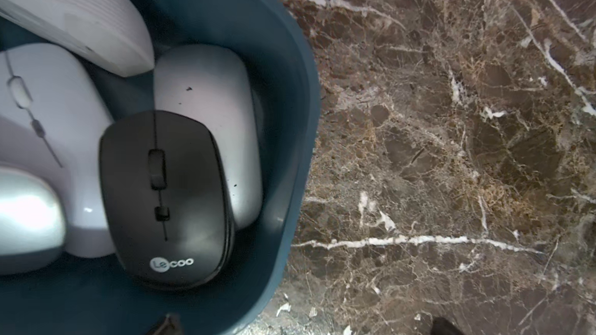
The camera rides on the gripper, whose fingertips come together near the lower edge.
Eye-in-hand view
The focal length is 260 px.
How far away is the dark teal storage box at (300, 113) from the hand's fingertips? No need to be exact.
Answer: 10cm
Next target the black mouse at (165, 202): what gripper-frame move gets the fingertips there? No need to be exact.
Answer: 7cm to the left, 2cm up, 4cm forward
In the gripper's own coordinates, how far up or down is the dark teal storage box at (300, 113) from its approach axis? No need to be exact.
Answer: 6cm up
